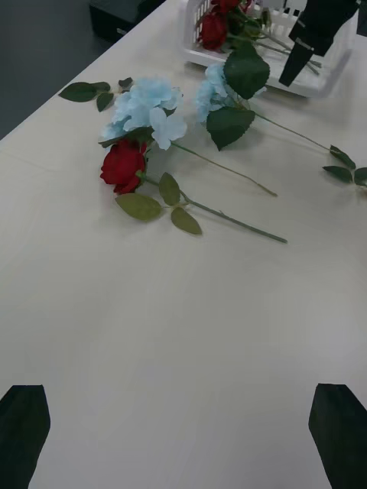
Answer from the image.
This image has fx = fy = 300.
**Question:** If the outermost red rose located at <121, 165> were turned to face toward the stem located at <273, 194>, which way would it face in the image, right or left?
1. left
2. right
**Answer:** 2.

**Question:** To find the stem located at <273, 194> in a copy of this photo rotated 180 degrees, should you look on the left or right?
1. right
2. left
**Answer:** 2.

